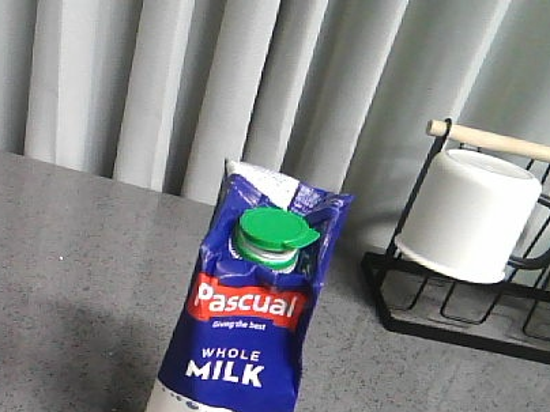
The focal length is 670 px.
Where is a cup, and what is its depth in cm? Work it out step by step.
Location: (474, 203)
Endpoints: (461, 279), (515, 166)
Size in the image = √((515 - 461)² + (279 - 166)²) = 125 px
Physical size ≈ 9.9 cm
Distance = focal length · physical size / size in the image = 670 · 9.9 / 125 = 53.1 cm
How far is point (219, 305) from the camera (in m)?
0.288
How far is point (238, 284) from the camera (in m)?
0.287
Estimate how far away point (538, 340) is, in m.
0.638
